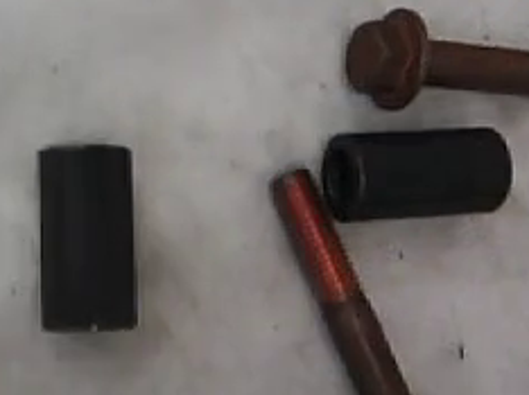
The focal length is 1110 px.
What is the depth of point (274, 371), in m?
0.225
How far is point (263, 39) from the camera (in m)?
0.231
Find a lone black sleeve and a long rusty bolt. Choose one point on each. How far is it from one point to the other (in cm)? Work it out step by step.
Lone black sleeve: at (84, 238), depth ≈ 20.2 cm
Long rusty bolt: at (371, 346), depth ≈ 22.1 cm
Offset across the image ≈ 6.0 cm
Depth offset = 22.1 - 20.2 = 1.9 cm
Straight-line distance = √(offset across the image² + depth offset²) = √(6.0² + 1.9²) = 6.3 cm
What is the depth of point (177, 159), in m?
0.224
